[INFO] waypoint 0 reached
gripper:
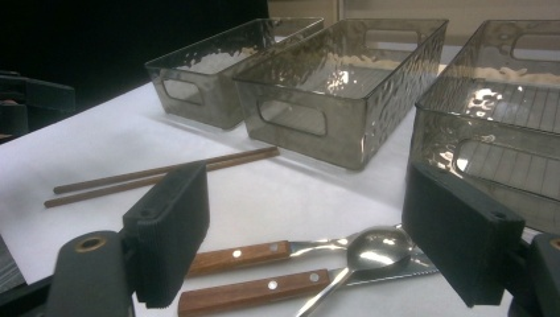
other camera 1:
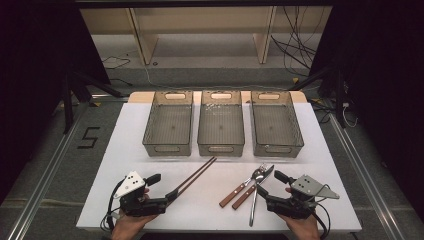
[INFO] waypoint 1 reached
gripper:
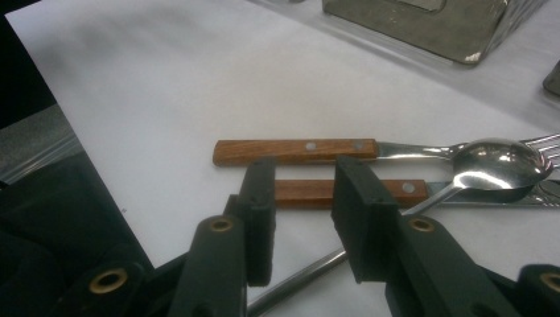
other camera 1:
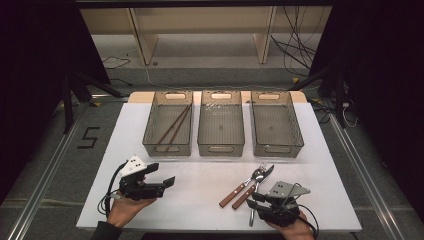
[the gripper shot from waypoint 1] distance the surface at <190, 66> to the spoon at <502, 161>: 23.9 cm
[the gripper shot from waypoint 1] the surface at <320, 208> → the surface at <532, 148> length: 12.0 cm
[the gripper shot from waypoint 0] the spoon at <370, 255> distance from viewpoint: 20.2 cm
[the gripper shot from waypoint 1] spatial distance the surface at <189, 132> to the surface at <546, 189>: 21.3 cm
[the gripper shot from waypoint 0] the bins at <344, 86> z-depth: 42.8 cm
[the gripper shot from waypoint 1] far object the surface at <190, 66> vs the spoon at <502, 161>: the surface at <190, 66>
